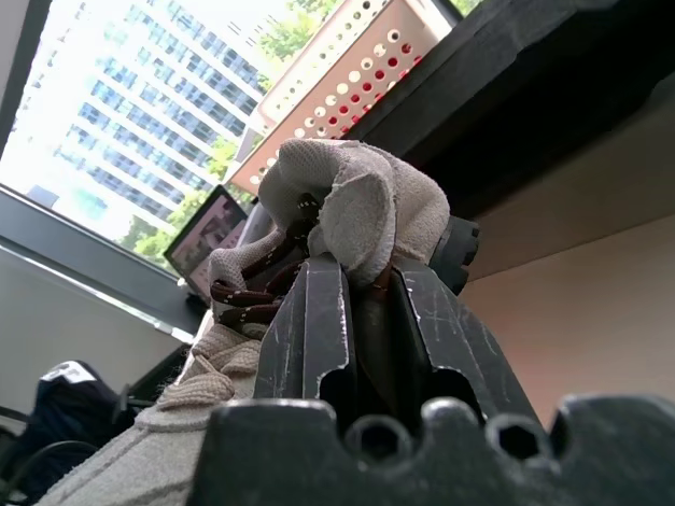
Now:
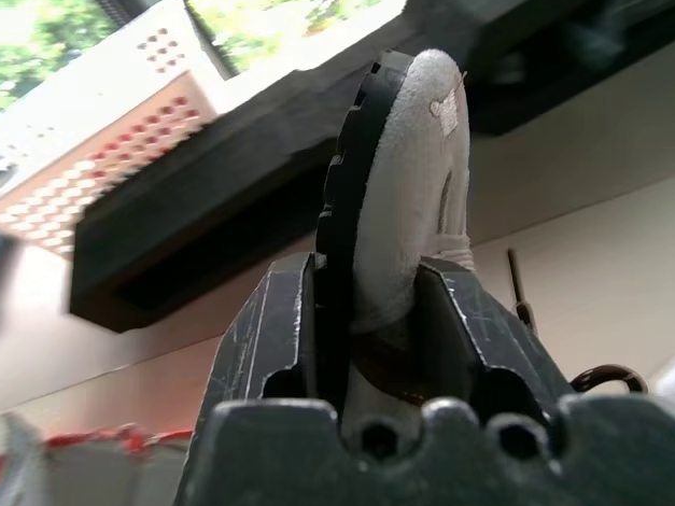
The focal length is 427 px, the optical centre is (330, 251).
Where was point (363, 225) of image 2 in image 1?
moved
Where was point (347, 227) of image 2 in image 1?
moved
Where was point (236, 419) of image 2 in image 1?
on the gripper
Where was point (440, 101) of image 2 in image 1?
moved
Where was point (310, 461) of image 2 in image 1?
on the gripper
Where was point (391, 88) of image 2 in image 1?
moved
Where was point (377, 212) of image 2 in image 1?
moved
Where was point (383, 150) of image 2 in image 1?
moved
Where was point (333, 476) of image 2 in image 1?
on the gripper
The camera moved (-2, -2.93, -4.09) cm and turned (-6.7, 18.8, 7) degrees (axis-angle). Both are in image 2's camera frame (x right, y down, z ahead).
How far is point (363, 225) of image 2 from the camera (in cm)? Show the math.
In image 1: it moved, so can't triangulate
Depth by eye ≈ 8.0 cm
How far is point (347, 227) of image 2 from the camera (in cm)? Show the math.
In image 1: it moved, so can't triangulate
Depth by eye ≈ 8.0 cm
